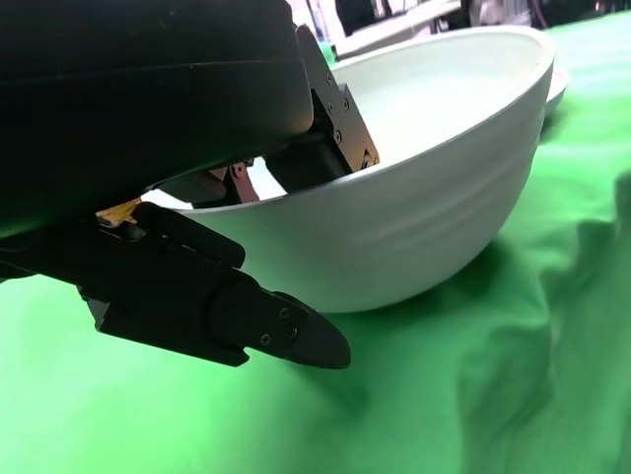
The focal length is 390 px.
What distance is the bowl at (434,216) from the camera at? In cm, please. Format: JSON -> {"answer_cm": 13.9}
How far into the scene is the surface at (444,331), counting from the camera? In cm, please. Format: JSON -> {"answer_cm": 17.0}
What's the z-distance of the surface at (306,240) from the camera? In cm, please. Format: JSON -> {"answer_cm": 13.9}
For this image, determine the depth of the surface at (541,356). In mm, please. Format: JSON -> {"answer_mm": 152}
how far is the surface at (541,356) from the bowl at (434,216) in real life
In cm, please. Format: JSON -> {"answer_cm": 7.3}
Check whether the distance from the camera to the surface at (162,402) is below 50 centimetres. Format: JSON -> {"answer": true}
